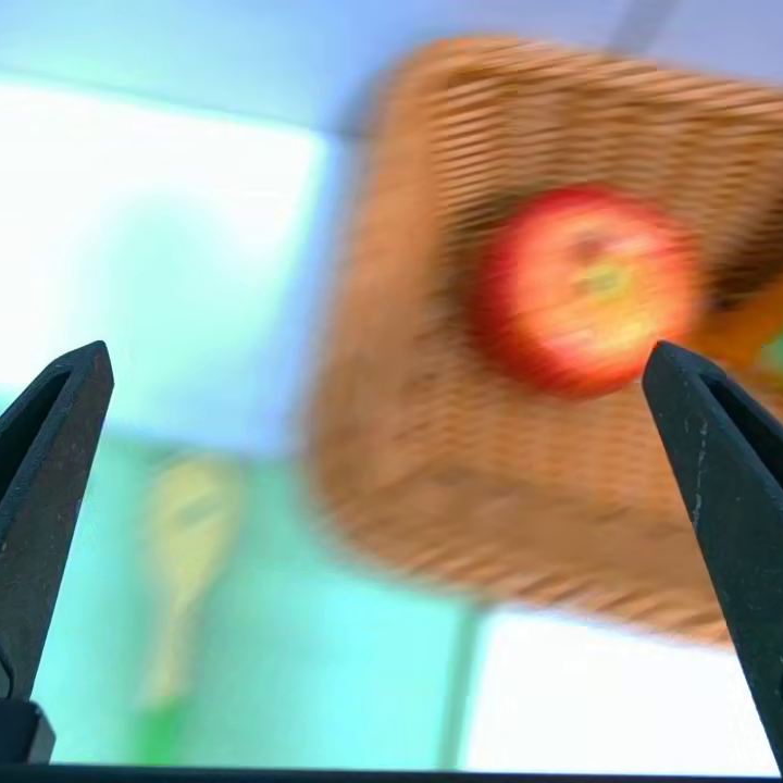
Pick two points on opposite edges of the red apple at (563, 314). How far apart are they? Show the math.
True size: about 8.0 cm
Endpoints: (510, 373), (657, 210)
Size in the image = sqrt((657 - 510)^2 + (373 - 210)^2) = 219 px
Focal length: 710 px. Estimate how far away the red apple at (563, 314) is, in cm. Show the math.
Distance from the camera = focal length * true size / size in the image = 710 * 8.0 / 219 = 25.9 cm
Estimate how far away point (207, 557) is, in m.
0.308
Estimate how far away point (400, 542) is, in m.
0.227
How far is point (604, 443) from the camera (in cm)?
31.5
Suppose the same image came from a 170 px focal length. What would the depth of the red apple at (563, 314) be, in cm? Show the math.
Distance from the camera = focal length * true size / size in the image = 170 * 8.0 / 219 = 6.2 cm
